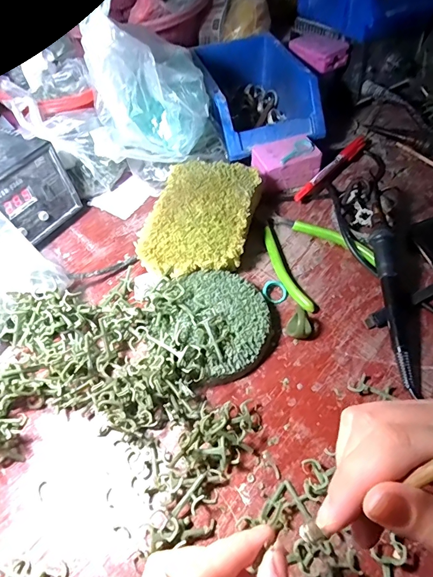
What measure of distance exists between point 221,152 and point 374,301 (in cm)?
23.5

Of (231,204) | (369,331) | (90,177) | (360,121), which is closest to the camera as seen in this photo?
(369,331)

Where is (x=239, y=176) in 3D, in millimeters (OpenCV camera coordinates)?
(23, -115, 400)

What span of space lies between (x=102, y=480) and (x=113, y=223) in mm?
263

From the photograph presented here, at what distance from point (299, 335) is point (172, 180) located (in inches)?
7.99

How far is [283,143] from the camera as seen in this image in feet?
1.448

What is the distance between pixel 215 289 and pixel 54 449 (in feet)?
0.582

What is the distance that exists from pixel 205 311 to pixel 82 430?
0.133m

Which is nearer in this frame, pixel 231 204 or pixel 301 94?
pixel 231 204

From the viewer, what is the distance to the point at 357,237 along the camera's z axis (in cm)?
39.4

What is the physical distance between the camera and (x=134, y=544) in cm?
25.4

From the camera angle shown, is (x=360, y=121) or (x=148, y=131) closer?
(x=148, y=131)

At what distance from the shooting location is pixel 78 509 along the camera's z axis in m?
0.267

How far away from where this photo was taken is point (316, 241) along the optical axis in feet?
1.327

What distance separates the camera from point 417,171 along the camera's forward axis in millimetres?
464

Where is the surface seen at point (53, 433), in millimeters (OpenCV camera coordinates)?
(-125, 111, 300)

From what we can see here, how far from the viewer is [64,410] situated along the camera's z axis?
12.19 inches

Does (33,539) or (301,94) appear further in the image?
(301,94)

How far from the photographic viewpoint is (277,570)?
0.595 ft

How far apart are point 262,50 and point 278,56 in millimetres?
44

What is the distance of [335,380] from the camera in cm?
31.4

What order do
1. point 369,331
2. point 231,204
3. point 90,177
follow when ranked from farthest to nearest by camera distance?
point 90,177, point 231,204, point 369,331

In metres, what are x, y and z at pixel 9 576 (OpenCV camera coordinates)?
(-0.129, 0.180, 0.244)
